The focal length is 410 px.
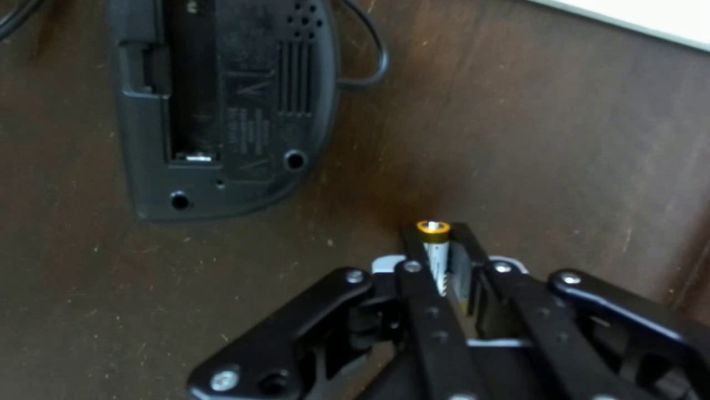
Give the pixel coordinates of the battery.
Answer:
[436, 252]

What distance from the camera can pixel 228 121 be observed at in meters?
0.128

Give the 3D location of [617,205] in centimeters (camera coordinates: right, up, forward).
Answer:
(12.4, -0.2, 19.4)

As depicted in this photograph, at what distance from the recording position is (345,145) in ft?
0.575

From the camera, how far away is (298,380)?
0.085 m

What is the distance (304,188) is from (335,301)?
81 millimetres

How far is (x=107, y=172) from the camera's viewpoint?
17.0 centimetres

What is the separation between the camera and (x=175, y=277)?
18.7cm

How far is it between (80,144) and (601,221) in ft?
0.770

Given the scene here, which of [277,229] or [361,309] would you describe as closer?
[361,309]

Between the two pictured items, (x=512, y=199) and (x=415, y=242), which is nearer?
(x=415, y=242)

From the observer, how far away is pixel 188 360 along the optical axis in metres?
0.200

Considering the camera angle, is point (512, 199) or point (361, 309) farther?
point (512, 199)

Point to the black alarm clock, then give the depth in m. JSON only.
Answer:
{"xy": [249, 130], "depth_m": 0.131}

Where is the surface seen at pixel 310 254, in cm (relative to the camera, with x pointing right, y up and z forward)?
(-2.2, -2.5, 18.9)

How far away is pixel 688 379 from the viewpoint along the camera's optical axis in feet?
0.305

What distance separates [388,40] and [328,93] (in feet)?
0.158

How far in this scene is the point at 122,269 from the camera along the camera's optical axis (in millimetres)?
184

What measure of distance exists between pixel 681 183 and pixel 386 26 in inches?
6.23
